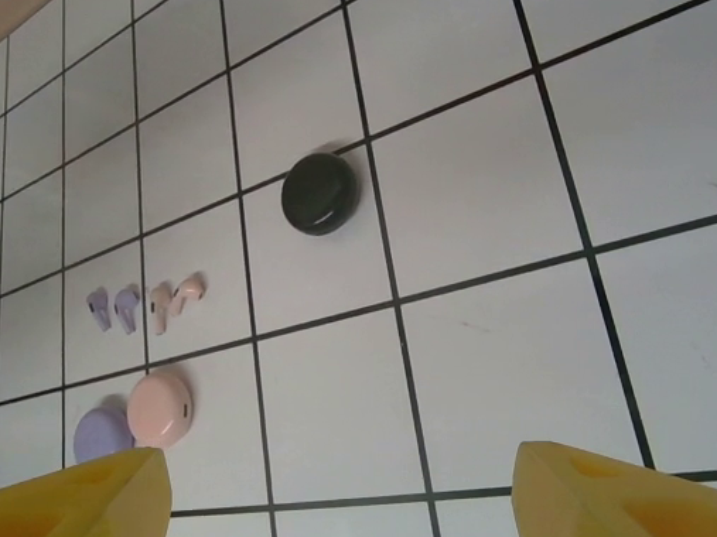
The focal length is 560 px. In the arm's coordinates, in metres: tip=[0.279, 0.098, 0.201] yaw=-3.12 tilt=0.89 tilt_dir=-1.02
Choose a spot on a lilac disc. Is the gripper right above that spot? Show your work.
Lilac disc: pixel (103, 434)
Going straight down, the gripper lands at: (565, 435)
Offset right in the image ~ -0.298 m
Offset up in the image ~ 0.002 m
Image right, in the arm's axes = (cos(yaw), sin(yaw)) = (cos(-3.12), sin(-3.12)) = (-1.000, -0.022)
Image up, in the arm's axes = (-sin(yaw), cos(yaw)) = (0.022, -1.000)
Move = offset right * image right + offset up * image up = -0.298 * (-1.000, -0.022) + 0.002 * (0.022, -1.000) = (0.298, 0.005) m
Target = tip + move = (0.279, 0.098) + (0.298, 0.005) = (0.577, 0.103) m
Distance to move = sqrt(0.298**2 + 0.005**2) = 0.298 m
Lined up (within 0.02 m)? 0.298 >= 0.02, so no
